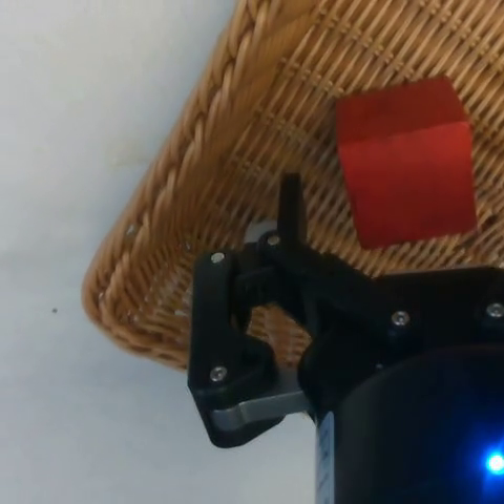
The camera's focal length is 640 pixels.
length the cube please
about 67 mm
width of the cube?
about 48 mm
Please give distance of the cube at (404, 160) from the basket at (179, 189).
about 90 mm
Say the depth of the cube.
about 238 mm
